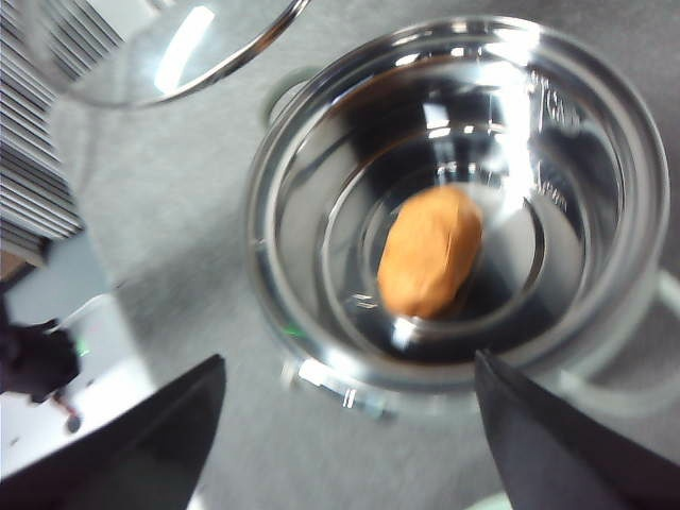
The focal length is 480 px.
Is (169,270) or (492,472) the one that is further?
(169,270)

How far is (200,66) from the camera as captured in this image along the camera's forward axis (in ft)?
1.889

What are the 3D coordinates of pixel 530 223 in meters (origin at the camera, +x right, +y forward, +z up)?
(0.130, 0.346, 0.022)

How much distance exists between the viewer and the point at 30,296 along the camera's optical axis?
162.5 centimetres

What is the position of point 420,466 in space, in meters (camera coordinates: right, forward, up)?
(0.051, 0.348, -0.154)

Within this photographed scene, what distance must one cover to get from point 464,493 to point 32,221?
1611mm

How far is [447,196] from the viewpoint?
30.9 cm

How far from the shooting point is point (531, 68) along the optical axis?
0.285 meters

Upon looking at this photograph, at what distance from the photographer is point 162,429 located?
0.290 feet

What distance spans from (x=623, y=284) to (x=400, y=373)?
0.115 meters

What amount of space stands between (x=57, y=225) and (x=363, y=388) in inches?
64.23

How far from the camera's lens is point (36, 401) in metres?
0.467

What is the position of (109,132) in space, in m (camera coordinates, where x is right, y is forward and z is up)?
(-0.290, 0.586, 0.147)

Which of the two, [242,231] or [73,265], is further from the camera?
[73,265]

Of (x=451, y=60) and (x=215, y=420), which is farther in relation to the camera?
(x=451, y=60)

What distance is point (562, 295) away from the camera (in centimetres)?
31.2

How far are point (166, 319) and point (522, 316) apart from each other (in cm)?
32.4

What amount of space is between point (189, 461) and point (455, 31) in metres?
0.279

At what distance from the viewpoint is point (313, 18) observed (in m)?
0.548

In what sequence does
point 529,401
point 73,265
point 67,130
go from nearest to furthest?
point 529,401 < point 67,130 < point 73,265

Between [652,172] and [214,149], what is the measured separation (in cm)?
41.7

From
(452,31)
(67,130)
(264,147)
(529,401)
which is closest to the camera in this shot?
(529,401)

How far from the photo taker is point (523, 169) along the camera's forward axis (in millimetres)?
343
